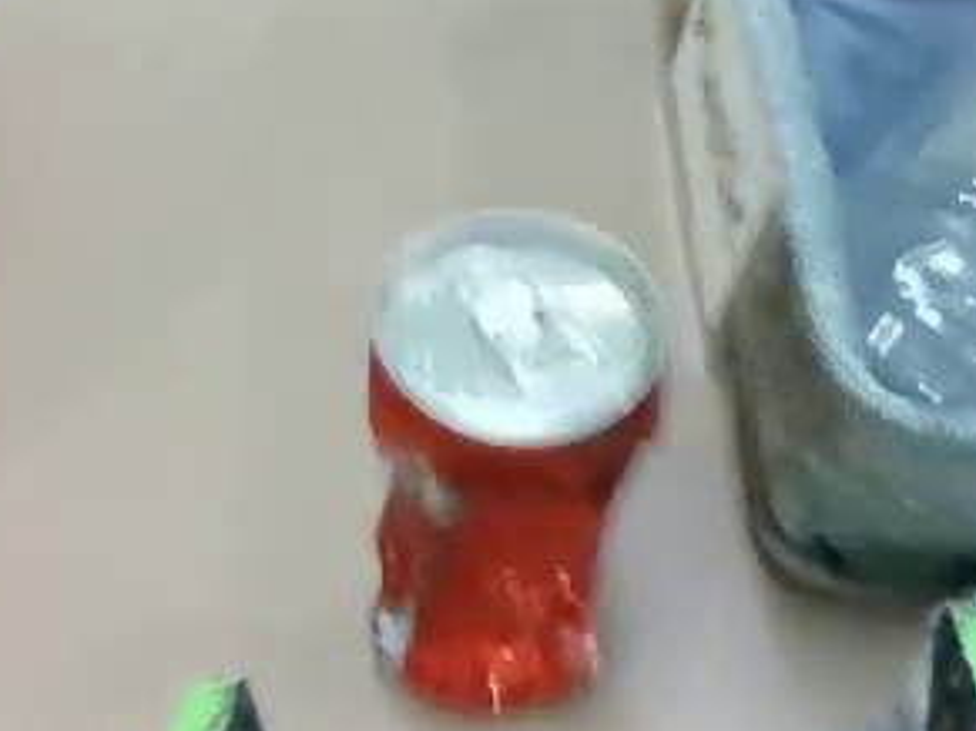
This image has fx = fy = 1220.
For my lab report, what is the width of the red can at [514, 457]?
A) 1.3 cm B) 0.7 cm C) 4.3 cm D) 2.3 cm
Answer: C
